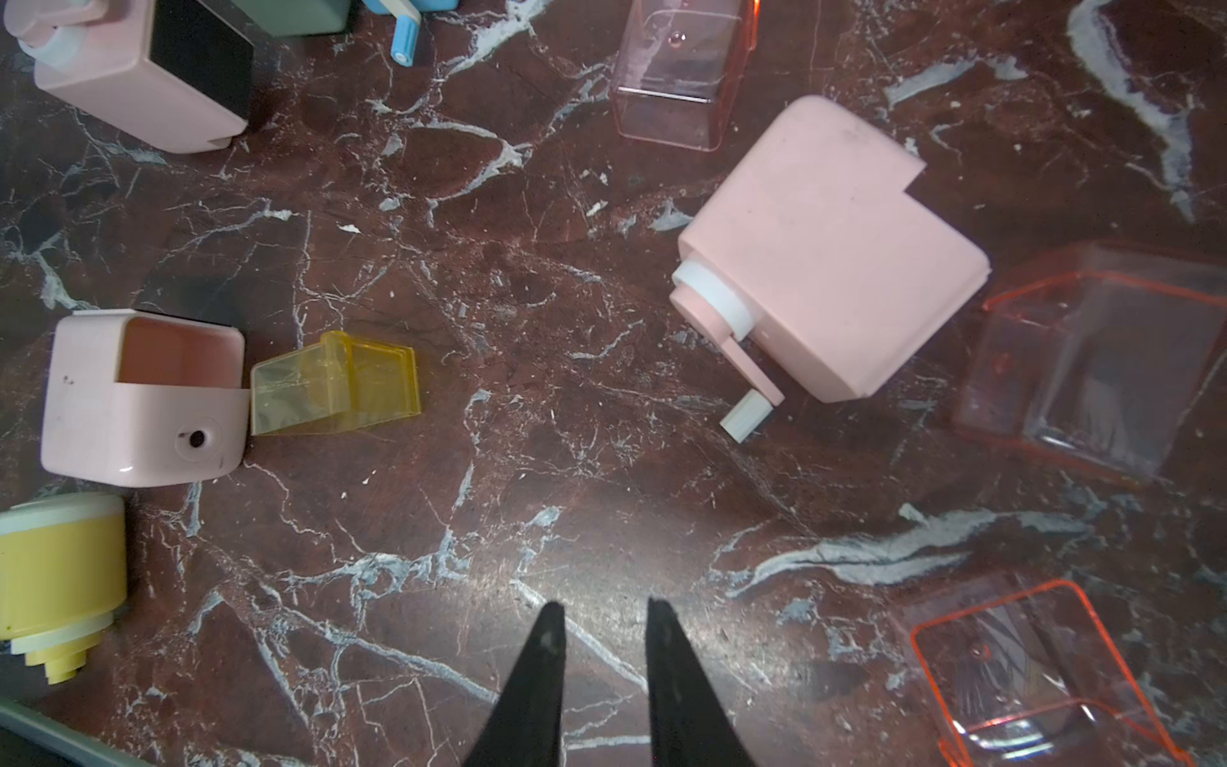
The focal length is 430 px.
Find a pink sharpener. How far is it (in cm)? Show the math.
Position in the image: (829, 253)
Endpoints: (717, 189), (897, 369)
Apparent span = √((897 - 717)² + (369 - 189)²) = 255 px
Real span ≈ 7.6 cm
Distance from the camera = focal length × real span / apparent span = 430 × 7.6 / 255 = 12.8 cm
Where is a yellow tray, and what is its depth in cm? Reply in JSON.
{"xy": [339, 384], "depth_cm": 17.9}
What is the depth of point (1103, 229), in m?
0.160
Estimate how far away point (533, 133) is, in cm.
22.0
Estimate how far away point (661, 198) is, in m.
0.202
